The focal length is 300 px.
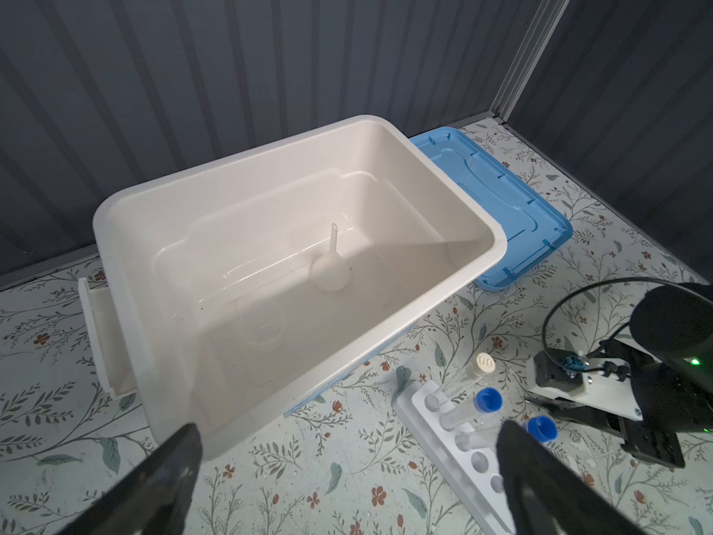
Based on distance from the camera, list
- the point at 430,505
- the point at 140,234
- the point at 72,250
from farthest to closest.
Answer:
the point at 72,250 > the point at 430,505 > the point at 140,234

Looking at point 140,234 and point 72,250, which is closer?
point 140,234

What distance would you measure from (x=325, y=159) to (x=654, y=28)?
2.061ft

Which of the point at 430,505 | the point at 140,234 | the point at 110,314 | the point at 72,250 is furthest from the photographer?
the point at 72,250

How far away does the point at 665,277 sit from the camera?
0.532 m

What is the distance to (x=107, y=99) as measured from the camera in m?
0.342

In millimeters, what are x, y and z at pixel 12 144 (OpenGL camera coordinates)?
(-383, 128, -322)

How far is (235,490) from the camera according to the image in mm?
304

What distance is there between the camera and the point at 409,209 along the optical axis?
384 mm

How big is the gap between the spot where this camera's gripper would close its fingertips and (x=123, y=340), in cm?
20.2

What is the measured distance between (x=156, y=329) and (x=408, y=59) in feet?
1.838

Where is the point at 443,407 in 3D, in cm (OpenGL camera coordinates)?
(9.3, -14.0, -32.6)

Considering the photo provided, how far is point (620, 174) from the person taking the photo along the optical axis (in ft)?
2.133

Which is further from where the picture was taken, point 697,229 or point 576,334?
point 697,229

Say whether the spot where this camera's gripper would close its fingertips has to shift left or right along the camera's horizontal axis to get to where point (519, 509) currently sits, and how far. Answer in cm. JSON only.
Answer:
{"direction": "right", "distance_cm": 4.9}

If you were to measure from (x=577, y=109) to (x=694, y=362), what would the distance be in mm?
646

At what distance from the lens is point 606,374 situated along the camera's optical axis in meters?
0.286

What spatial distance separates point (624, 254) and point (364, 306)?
0.489 m

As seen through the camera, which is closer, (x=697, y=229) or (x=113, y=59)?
(x=113, y=59)

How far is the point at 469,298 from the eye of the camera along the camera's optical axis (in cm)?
46.4

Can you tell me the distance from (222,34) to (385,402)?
18.28 inches

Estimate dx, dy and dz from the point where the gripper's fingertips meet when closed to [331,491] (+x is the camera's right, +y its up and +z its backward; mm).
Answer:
(-23, -169, -220)

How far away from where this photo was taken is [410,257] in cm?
41.6

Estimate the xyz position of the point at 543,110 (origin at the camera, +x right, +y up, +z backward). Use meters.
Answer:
(0.446, 0.349, -0.727)

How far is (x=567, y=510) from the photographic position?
67 mm

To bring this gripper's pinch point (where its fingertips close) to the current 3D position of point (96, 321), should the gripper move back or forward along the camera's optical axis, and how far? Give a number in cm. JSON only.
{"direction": "forward", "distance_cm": 11.8}

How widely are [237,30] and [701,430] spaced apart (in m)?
0.607
